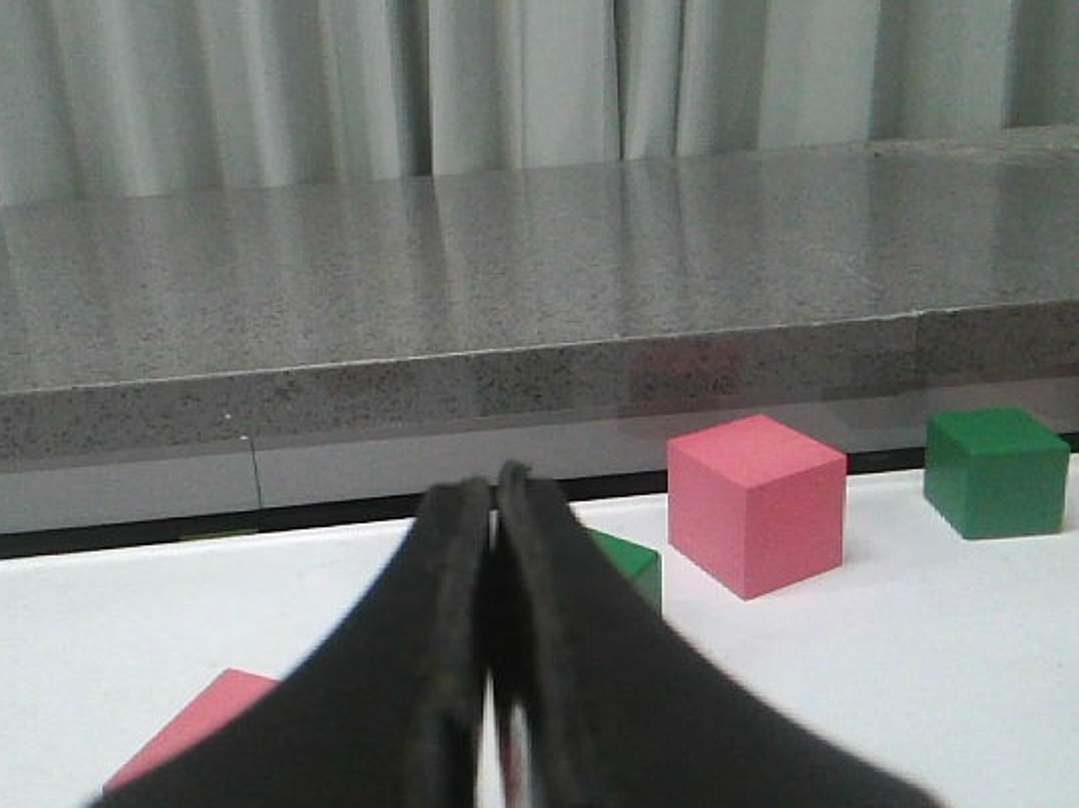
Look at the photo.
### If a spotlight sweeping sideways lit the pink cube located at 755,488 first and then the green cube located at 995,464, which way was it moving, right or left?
right

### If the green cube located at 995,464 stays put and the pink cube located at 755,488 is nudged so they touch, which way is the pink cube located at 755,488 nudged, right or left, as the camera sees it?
right

